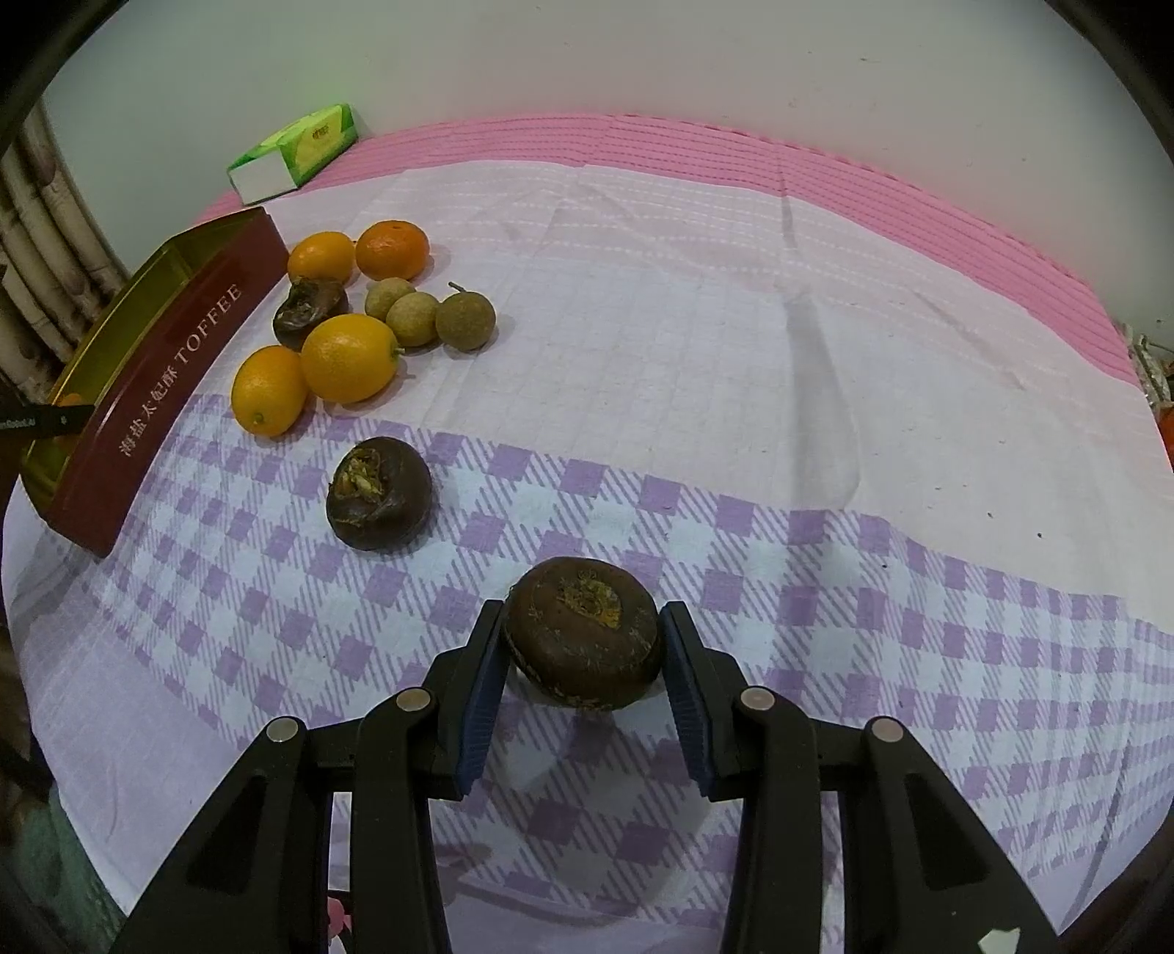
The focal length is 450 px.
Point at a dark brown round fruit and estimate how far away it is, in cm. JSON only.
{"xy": [580, 630], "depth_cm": 8.9}
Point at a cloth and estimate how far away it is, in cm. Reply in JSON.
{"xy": [813, 422], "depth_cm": 15.9}
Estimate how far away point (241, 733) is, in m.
0.107
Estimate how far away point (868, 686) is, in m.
0.108
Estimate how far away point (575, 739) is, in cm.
11.3
